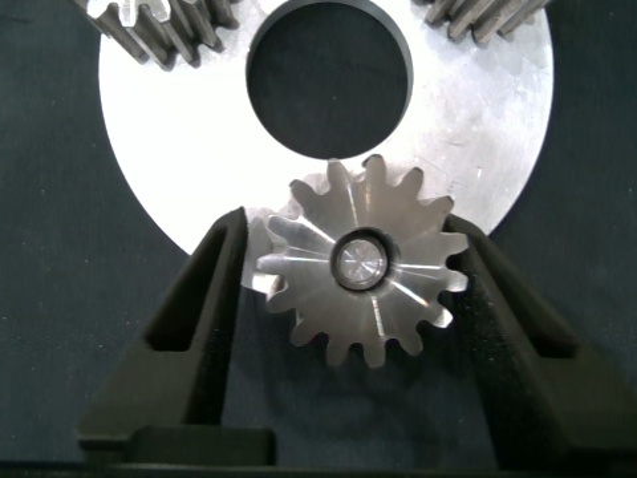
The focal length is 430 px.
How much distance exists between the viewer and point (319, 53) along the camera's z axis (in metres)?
0.139

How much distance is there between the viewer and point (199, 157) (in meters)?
0.129

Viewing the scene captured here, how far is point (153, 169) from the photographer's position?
12.9 cm

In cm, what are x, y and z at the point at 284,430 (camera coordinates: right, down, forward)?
(-1.1, 6.5, 14.4)

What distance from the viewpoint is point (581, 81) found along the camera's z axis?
146mm

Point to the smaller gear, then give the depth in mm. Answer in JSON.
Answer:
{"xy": [362, 271], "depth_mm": 104}

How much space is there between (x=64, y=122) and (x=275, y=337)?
0.097 metres

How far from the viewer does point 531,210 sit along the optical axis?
5.78 inches

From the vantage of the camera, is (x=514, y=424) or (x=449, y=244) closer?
(x=514, y=424)

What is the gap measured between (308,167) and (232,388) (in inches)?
3.01

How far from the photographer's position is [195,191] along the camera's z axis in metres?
0.130

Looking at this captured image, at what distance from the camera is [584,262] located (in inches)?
5.88

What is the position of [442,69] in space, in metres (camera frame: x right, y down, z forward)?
(0.038, -0.052, 0.133)

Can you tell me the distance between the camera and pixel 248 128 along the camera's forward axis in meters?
0.129

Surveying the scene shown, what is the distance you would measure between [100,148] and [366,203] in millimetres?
90

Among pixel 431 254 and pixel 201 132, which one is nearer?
pixel 431 254

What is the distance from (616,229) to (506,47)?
0.073 meters

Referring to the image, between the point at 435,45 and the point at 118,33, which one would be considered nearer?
the point at 118,33

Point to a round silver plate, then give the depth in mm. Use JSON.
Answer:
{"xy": [482, 120], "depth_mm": 134}
